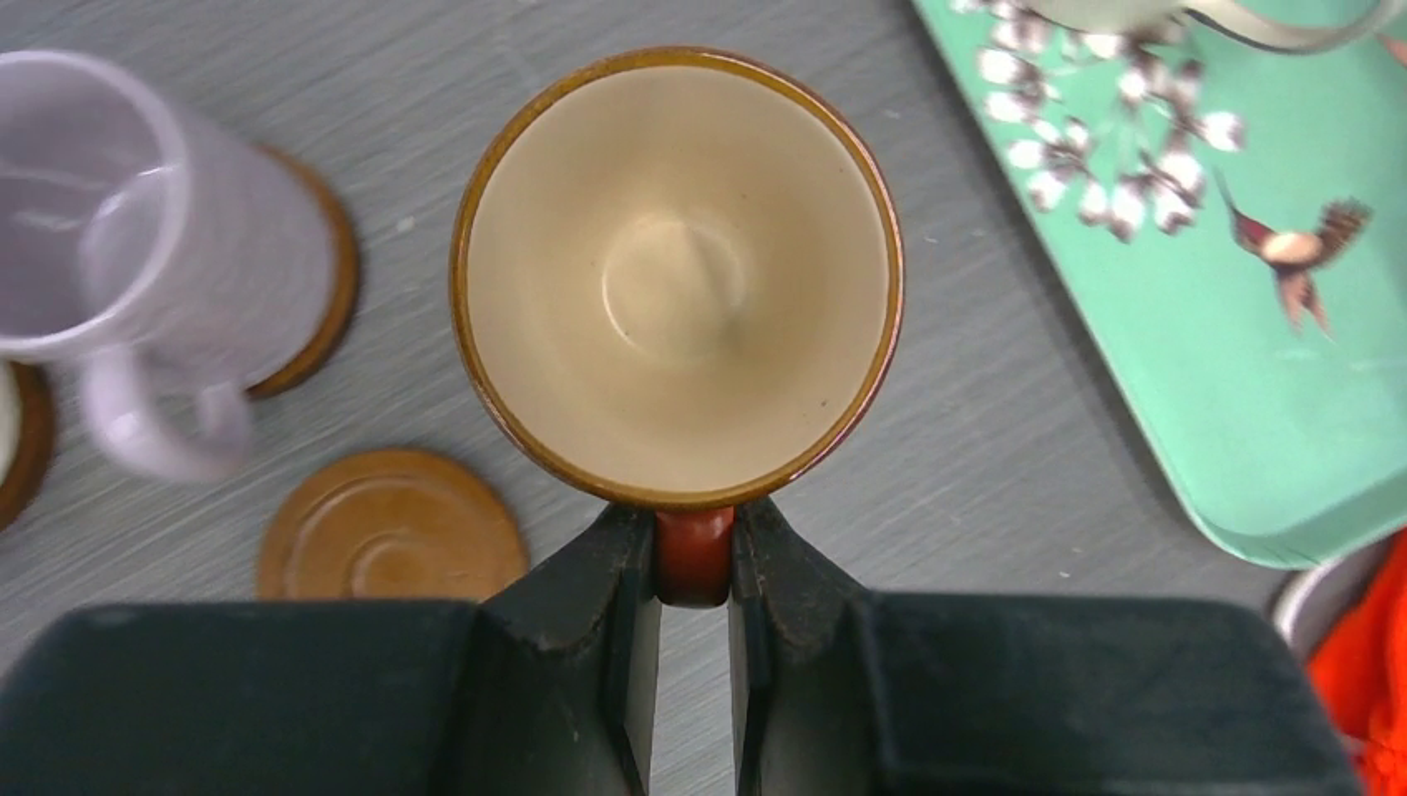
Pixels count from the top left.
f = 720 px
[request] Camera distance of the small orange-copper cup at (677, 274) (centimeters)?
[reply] 10.6 centimeters
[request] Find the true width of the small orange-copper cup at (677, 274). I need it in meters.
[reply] 0.064 meters
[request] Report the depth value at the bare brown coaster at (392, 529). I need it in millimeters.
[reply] 289 millimeters
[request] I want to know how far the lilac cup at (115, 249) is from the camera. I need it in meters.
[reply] 0.271 meters
